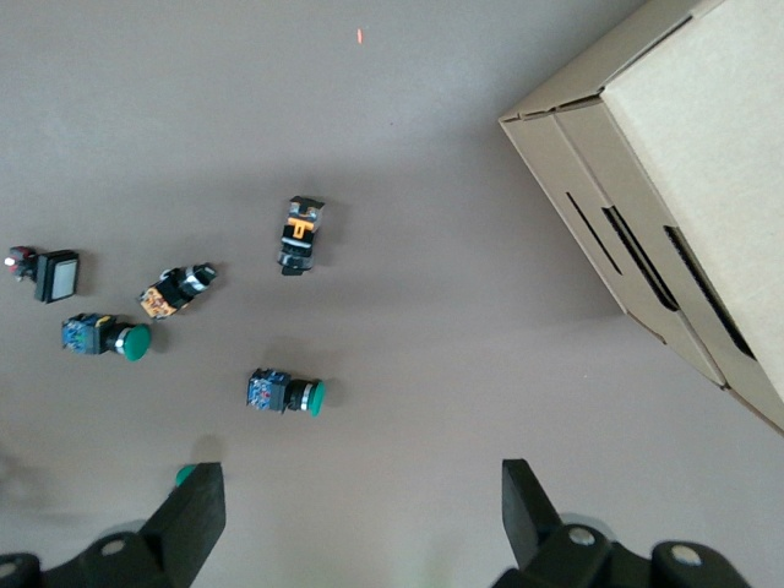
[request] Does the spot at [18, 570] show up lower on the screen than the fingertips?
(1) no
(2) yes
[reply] 2
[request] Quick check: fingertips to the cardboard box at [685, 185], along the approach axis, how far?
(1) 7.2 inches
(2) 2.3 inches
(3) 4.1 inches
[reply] 2
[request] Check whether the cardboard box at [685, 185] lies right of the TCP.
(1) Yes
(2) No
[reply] 1
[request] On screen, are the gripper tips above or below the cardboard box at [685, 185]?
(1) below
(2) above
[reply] 1
